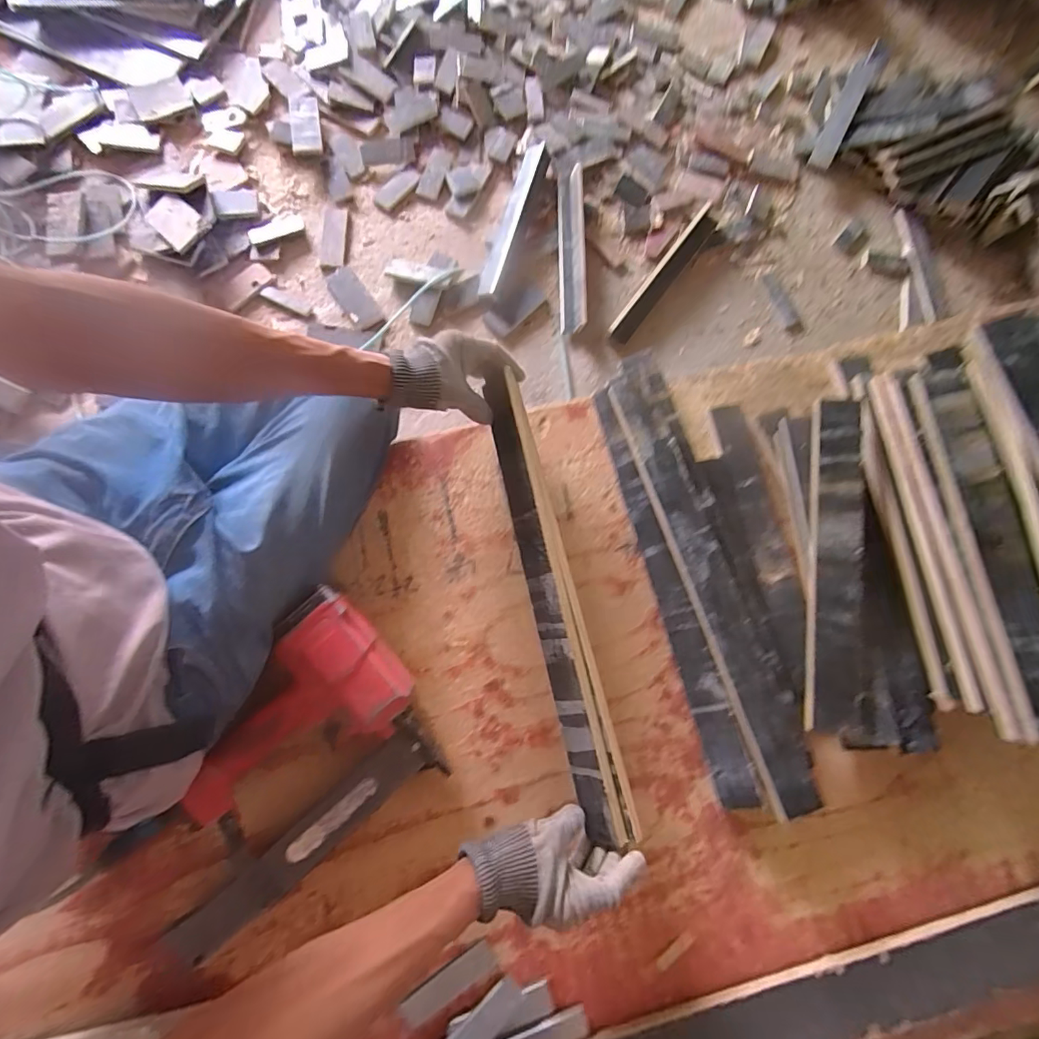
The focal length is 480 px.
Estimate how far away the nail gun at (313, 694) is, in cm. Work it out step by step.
Endpoints: (160, 947), (431, 736)
Real size ≈ 35.8 cm
Apparent size = sqrt((431 - 160)^2 + (947 - 736)^2) = 343 px
Distance from the camera = focal length * real size / apparent size = 480 * 35.8 / 343 = 50.1 cm
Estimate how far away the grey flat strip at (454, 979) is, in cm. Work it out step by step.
Endpoints: (401, 1020), (494, 952)
Real size ≈ 11.8 cm
Apparent size = sqrt((494 - 401)^2 + (1020 - 952)^2) = 115 px
Distance from the camera = focal length * real size / apparent size = 480 * 11.8 / 115 = 49.3 cm
